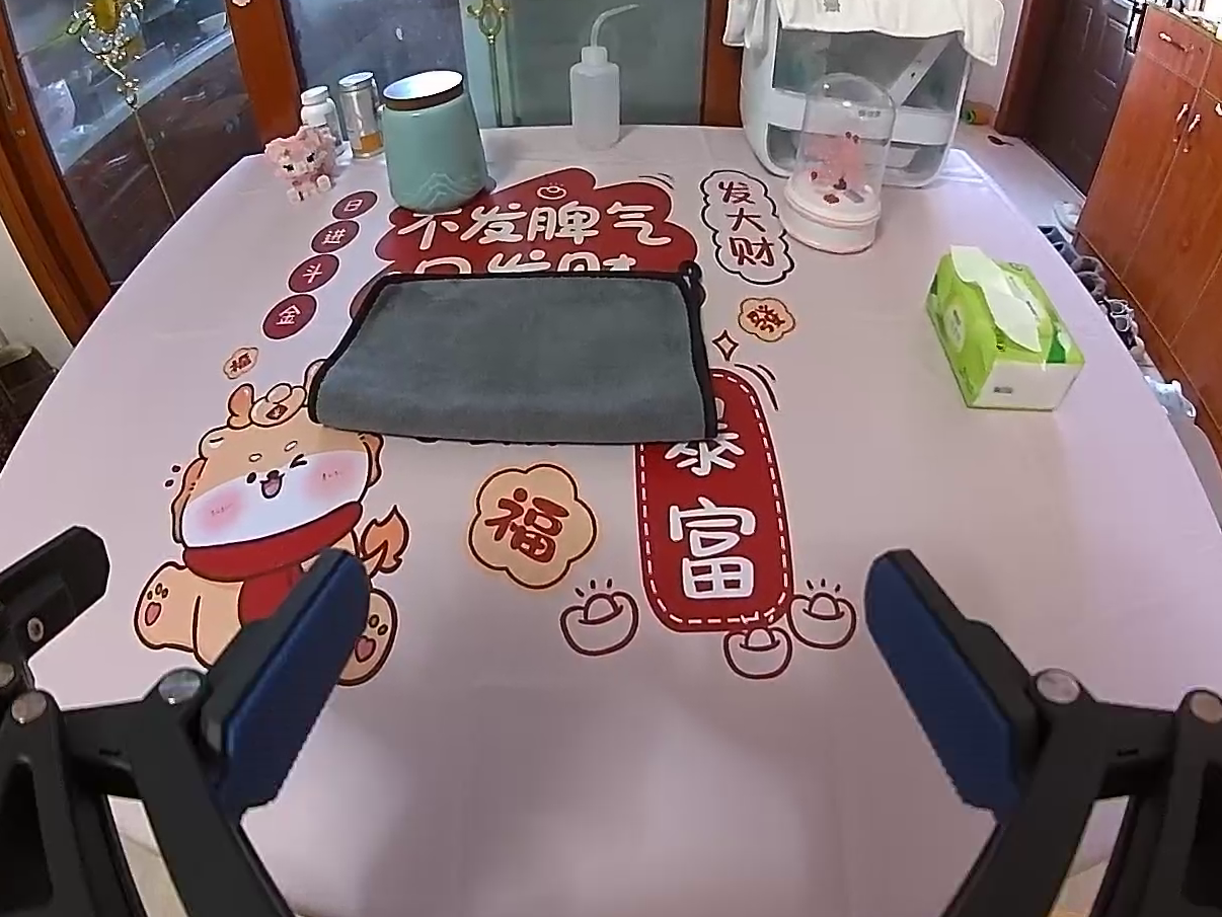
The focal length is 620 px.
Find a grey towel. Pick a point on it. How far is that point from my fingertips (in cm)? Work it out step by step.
Where the fingertips would meet: pixel (621, 546), depth ≈ 12.9 cm
Grey towel: pixel (487, 358), depth ≈ 47.3 cm
Forward = object depth - fingertip depth = 47.3 - 12.9 = 34.4 cm
Right of the fingertips ≈ -10.0 cm
Down from the fingertips ≈ -5.0 cm
Straight-line distance = √(forward² + right² + down²) = √(34.4² + (-10.0)² + (-5.0)²) = 36.2 cm
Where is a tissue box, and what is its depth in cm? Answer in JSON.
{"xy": [1010, 349], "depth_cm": 41.2}
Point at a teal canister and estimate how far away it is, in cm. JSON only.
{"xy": [431, 129], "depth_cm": 58.3}
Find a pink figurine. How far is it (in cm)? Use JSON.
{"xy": [301, 156], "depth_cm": 66.8}
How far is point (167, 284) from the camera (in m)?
0.59
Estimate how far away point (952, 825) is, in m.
0.24
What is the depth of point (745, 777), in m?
0.27
